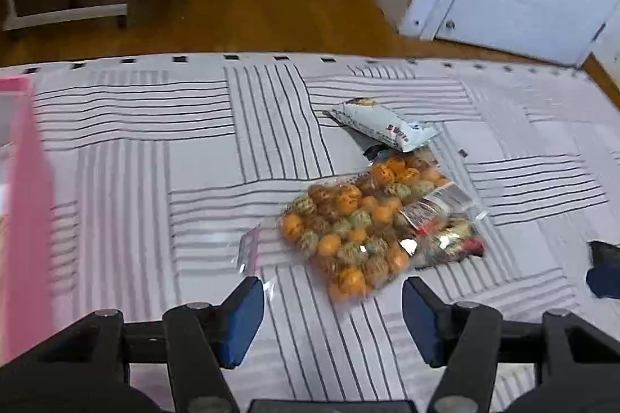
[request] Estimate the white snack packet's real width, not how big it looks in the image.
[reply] Roughly 30 mm.
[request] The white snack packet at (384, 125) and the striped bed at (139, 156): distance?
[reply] That's roughly 202 mm.
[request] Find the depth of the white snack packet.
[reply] Roughly 344 mm from the viewpoint.
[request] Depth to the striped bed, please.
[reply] Looks like 316 mm.
